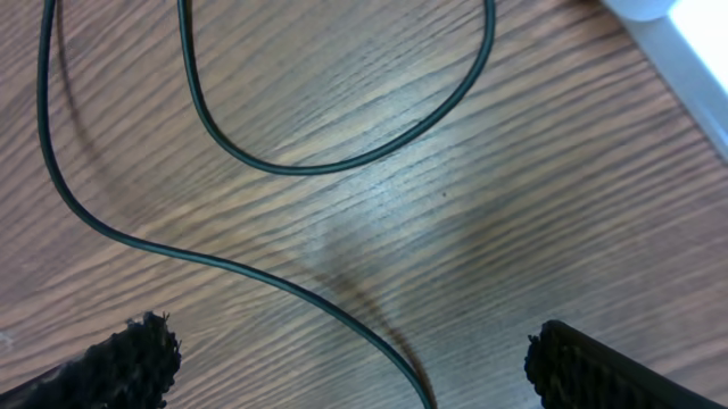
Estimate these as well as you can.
The actual distance between pixel (131, 53) and pixel (77, 61) is close to 3.7 centimeters.
The estimated depth of pixel (448, 135) from the camera is 17.2 centimeters.
The distance from the camera to pixel (77, 61) is 21.5 centimeters.
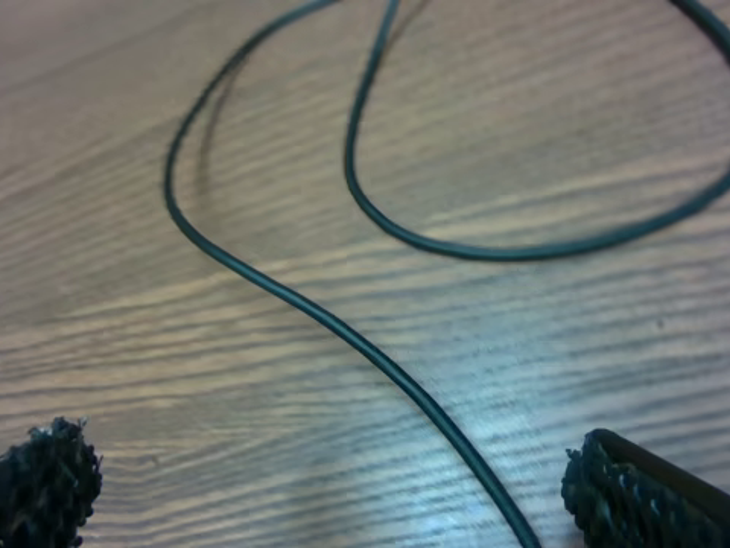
The actual distance between pixel (434, 407) and pixel (25, 121) is close to 34.2 centimeters.
The estimated depth of pixel (691, 417) from the camera is 14.3 centimeters.
The distance from the camera to pixel (603, 250) is 17.3 centimeters.
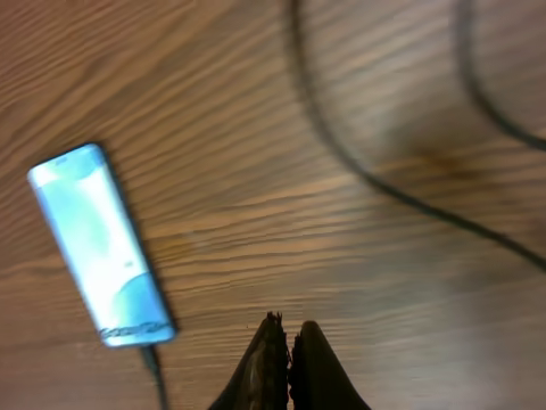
The actual distance between pixel (497, 220) and pixel (135, 162) is close to 23.1 centimeters.
The estimated depth of pixel (413, 238) from the camera is 20.7 centimeters.
The distance from the camera to pixel (497, 220) is 18.8 centimeters.
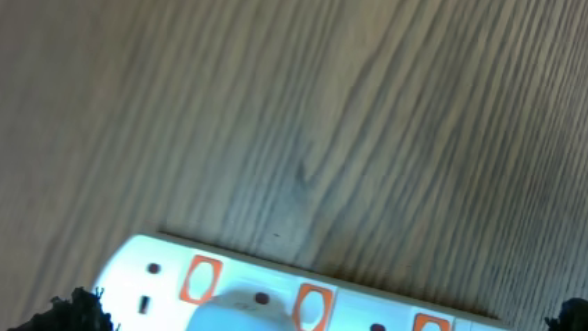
The actual distance between pixel (174, 163) and pixel (99, 241) is close to 5.9 centimeters.
The estimated depth of pixel (538, 235) from the camera is 20.9 centimeters.
The distance from the camera to pixel (221, 269) is 21.9 centimeters.
